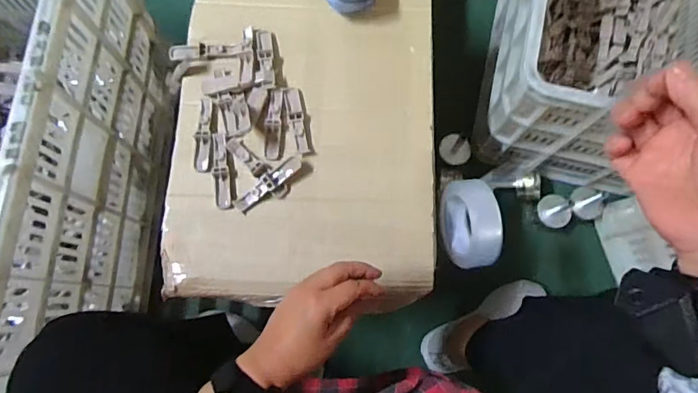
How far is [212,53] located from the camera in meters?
0.617

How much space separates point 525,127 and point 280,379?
1.763 ft

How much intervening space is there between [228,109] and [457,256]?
362mm

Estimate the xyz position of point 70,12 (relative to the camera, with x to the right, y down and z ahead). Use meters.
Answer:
(-0.355, -0.235, 0.567)

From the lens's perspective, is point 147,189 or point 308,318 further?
point 147,189

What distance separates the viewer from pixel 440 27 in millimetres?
967

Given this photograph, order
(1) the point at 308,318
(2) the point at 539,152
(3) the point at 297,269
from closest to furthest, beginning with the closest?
(1) the point at 308,318 → (3) the point at 297,269 → (2) the point at 539,152

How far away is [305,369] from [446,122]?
63.6 centimetres

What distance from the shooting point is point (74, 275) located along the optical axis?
61.6 centimetres

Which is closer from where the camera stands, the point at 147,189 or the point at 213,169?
the point at 213,169

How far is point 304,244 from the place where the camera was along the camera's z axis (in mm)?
565

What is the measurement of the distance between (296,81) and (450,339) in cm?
47.4

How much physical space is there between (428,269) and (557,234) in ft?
1.400

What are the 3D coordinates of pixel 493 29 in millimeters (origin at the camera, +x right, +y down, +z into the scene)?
(309, -356, 947)

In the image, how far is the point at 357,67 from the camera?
2.075ft

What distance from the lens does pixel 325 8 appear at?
0.656 metres

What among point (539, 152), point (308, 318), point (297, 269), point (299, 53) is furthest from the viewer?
point (539, 152)

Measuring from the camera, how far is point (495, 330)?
26.25 inches

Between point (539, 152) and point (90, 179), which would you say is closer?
point (90, 179)

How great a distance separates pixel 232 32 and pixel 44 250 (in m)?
0.377

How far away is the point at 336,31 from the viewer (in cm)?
64.8

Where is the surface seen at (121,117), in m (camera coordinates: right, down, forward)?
(-0.371, -0.129, 0.724)

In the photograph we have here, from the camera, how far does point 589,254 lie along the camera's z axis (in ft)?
2.776
